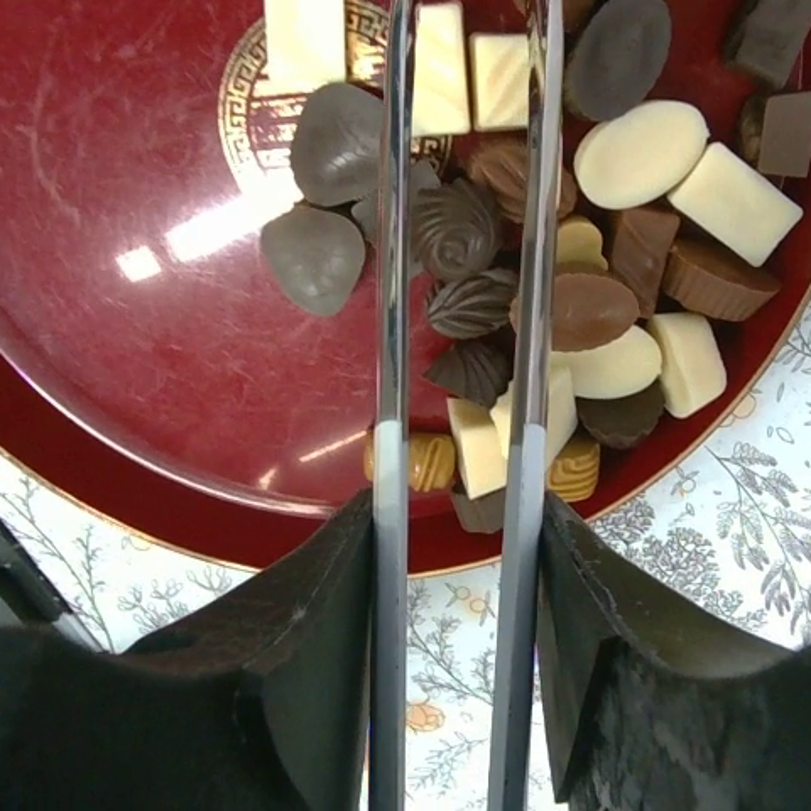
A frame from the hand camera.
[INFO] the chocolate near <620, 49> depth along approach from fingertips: 11.9 cm
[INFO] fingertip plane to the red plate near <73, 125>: 12.6 cm
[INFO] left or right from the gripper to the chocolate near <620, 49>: Right
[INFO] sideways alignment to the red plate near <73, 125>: 11.7 cm left
